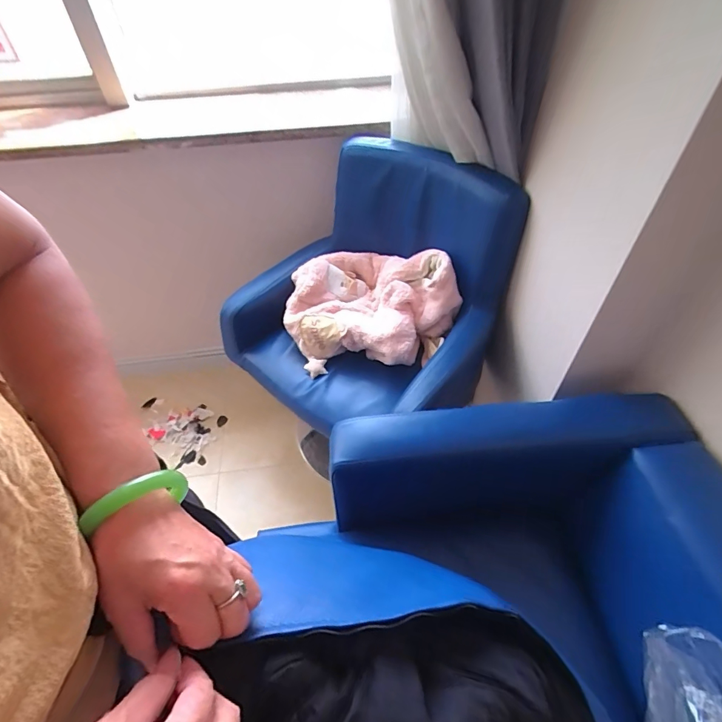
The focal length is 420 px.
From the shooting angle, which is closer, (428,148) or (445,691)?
(445,691)

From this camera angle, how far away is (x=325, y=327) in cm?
105.1

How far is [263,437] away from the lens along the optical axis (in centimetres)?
155.0

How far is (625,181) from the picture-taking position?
27.75 inches

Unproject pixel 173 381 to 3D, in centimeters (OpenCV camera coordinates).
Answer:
(-75.9, 8.2, 170.8)

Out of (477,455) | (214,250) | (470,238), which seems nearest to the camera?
(477,455)

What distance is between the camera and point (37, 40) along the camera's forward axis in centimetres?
107.8

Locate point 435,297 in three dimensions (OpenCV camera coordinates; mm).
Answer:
(182, -155, 1031)

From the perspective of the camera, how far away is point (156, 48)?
3.809 feet

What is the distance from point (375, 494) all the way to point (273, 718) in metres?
0.486

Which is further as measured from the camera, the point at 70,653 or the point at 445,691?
the point at 445,691

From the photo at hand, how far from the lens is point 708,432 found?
0.758 m

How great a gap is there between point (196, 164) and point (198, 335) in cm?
63.0

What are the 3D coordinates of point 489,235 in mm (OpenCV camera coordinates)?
(311, -302, 1016)

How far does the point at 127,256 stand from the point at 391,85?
106.8 centimetres

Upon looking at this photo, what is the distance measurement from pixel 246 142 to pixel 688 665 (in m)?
1.332

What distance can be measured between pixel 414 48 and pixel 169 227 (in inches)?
39.70

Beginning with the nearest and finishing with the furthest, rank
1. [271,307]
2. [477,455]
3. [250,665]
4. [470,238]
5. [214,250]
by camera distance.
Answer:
[250,665] → [477,455] → [470,238] → [271,307] → [214,250]

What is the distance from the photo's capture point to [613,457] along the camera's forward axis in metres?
0.700

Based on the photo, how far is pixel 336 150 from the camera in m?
1.088

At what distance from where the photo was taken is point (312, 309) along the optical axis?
3.594 feet

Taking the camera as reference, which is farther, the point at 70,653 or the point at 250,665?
the point at 250,665

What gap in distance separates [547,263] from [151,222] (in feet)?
4.206
